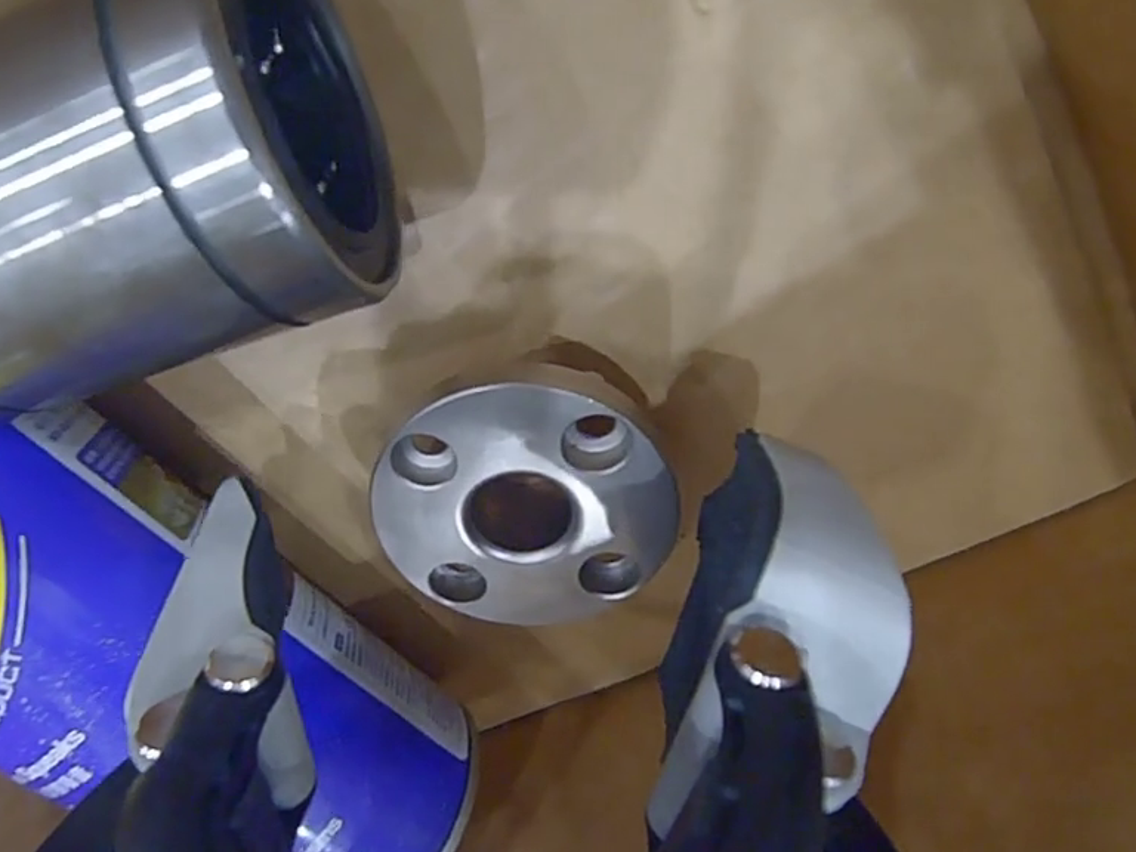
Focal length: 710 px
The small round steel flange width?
The real-world width of the small round steel flange is close to 55 mm.
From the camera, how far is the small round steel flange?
The small round steel flange lies at roughly 137 mm from the camera.
